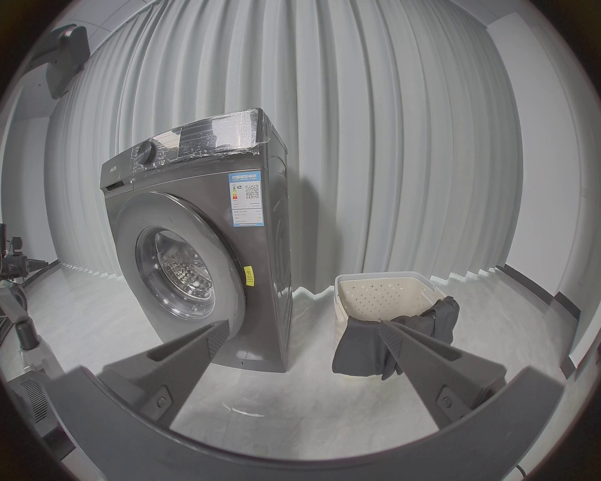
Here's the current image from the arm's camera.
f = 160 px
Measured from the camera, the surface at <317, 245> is 90 centimeters away.
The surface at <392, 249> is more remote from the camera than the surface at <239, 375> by 48 centimeters.
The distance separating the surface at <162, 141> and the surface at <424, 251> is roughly 140 centimeters.
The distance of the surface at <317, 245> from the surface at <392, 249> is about 52 centimeters.
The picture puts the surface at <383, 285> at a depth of 62 centimeters.
